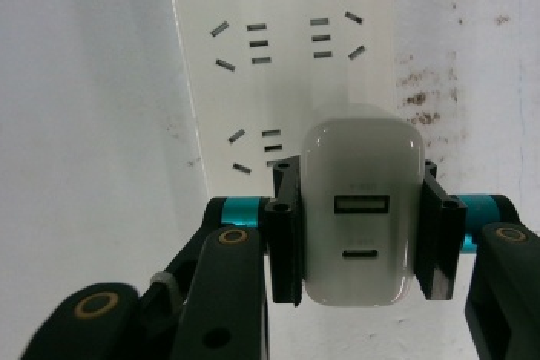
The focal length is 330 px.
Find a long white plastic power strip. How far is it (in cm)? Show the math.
Pixel: (284, 57)
Endpoints: (194, 98), (395, 98)
Size in the image = 395 − 194 = 201 px
Actual size ≈ 8.4 cm
Depth = focal length × actual size ÷ size in the image = 330 × 8.4 ÷ 201 = 13.8 cm
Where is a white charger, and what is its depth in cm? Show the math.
Pixel: (362, 161)
Endpoints: (304, 205), (419, 205)
Size in the image = 419 − 304 = 115 px
Actual size ≈ 3.2 cm
Depth = focal length × actual size ÷ size in the image = 330 × 3.2 ÷ 115 = 9.2 cm
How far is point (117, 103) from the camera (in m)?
0.16
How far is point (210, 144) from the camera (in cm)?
13.8
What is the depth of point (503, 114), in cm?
18.2
